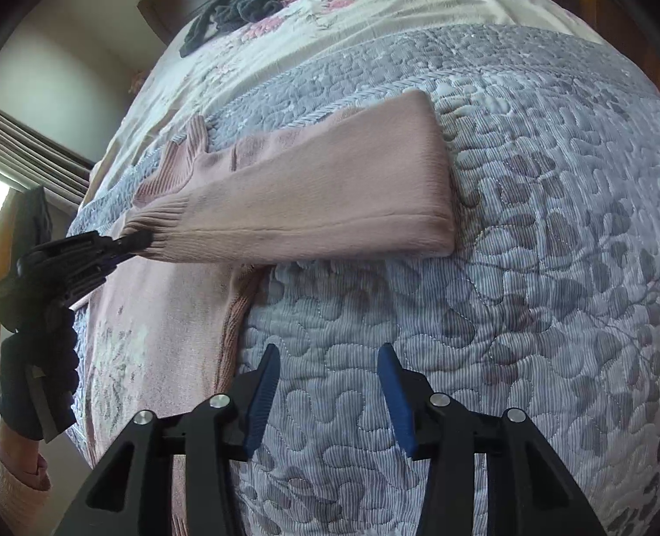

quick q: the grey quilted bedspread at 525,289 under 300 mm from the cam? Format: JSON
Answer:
{"estimate": true}
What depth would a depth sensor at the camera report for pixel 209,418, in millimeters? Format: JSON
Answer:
{"estimate_mm": 64}
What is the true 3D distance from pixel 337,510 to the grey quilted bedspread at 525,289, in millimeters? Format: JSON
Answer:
{"estimate_mm": 184}
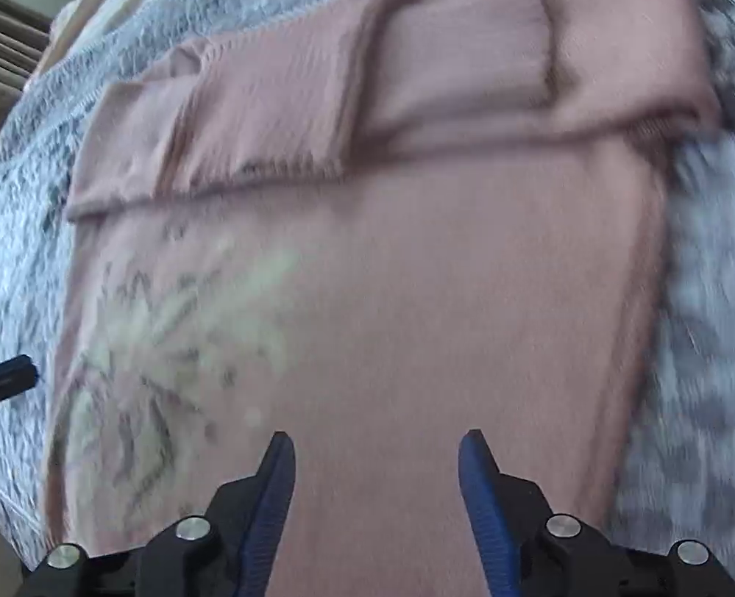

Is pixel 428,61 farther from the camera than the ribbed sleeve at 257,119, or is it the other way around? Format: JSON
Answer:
{"estimate": "ribbed sleeve at 257,119"}
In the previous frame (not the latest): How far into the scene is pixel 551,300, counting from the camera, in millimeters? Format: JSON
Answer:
{"estimate_mm": 113}
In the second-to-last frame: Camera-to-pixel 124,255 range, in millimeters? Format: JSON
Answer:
{"estimate_mm": 205}
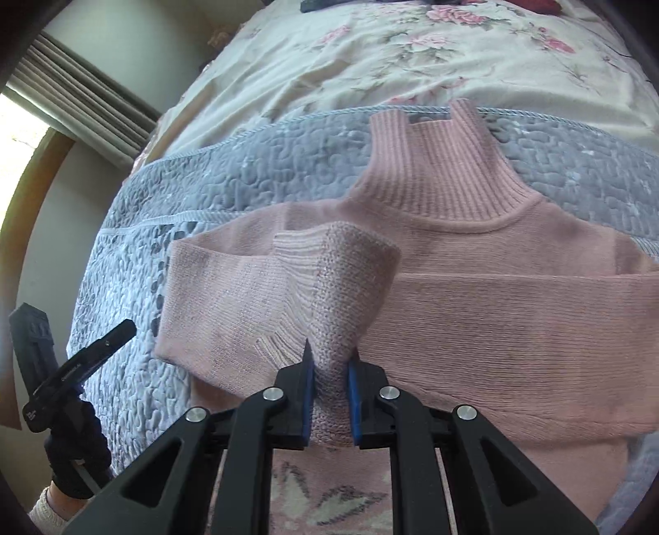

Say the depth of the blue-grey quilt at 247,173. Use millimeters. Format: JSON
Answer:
{"estimate_mm": 287}
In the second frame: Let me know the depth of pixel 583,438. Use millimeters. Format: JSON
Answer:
{"estimate_mm": 142}
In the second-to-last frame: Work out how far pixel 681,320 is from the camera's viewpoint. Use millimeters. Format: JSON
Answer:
{"estimate_mm": 134}
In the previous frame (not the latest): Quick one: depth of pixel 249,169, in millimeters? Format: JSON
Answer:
{"estimate_mm": 256}
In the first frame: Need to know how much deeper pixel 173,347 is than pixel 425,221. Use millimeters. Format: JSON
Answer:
{"estimate_mm": 107}
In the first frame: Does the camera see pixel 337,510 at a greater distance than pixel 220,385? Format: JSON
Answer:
{"estimate": false}
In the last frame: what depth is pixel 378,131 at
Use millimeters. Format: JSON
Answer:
{"estimate_mm": 239}
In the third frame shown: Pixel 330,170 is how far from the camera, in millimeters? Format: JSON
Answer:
{"estimate_mm": 264}
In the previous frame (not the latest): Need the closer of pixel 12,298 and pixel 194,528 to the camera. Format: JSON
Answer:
{"estimate": "pixel 194,528"}
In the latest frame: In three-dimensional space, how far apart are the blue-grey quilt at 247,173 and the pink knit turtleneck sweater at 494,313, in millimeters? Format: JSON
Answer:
{"estimate_mm": 306}
